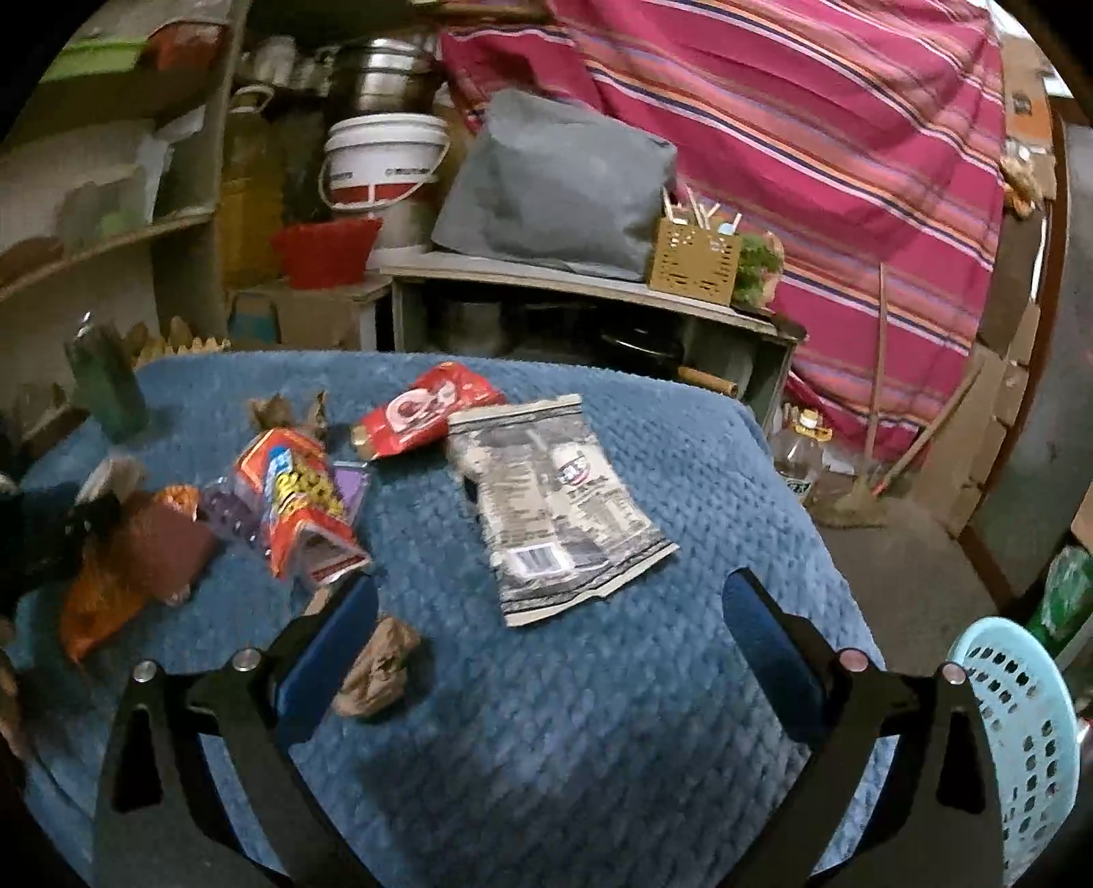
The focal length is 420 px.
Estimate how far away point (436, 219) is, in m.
0.87
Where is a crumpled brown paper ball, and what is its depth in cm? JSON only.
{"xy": [380, 667], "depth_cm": 12.6}
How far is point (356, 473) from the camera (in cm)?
24.9
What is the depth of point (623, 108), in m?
0.77
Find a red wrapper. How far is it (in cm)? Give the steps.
Pixel: (424, 409)
Opposite edges: (360, 450), (482, 376)
Apparent size = √((482 − 360)² + (450 − 376)²) = 143 px
Actual size ≈ 9.8 cm
Depth = focal length × actual size ÷ apparent size = 420 × 9.8 ÷ 143 = 28.8 cm
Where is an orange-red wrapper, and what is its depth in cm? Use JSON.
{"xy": [300, 505], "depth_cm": 16.6}
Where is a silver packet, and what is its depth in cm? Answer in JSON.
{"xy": [553, 498], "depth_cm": 22.8}
